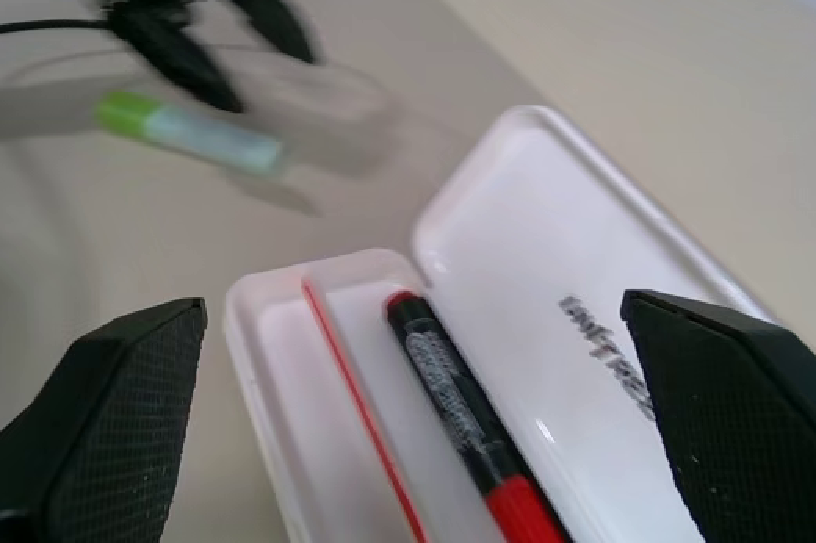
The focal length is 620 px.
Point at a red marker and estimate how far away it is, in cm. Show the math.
Position in the image: (478, 435)
Edges: (455, 448), (500, 424)
Span in the image = sqrt((500 - 455)^2 + (448 - 424)^2) = 51 px
True span: about 1.9 cm
Depth = focal length * true span / span in the image = 620 * 1.9 / 51 = 23.1 cm
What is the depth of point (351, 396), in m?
0.237
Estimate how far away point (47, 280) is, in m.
0.267
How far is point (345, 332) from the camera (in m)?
0.258
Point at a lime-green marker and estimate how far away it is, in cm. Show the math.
Position in the image: (130, 115)
Edges: (99, 105), (279, 160)
Span in the image = sqrt((279 - 99)^2 + (160 - 105)^2) = 188 px
True span: about 10.2 cm
Depth = focal length * true span / span in the image = 620 * 10.2 / 188 = 33.6 cm
